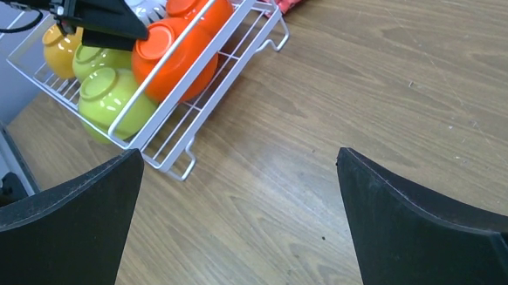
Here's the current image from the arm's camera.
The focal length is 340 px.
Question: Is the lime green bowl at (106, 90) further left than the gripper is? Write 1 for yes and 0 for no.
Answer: 1

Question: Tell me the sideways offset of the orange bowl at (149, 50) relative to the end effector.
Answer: Left: 10.7 centimeters.

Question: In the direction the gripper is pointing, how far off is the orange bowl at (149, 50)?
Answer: About 22.0 centimeters.

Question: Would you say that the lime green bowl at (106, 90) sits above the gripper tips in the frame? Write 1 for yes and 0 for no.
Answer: 1.

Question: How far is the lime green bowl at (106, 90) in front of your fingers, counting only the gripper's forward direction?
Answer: About 21.3 centimeters.

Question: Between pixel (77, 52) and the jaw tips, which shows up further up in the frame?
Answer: Pixel (77, 52).

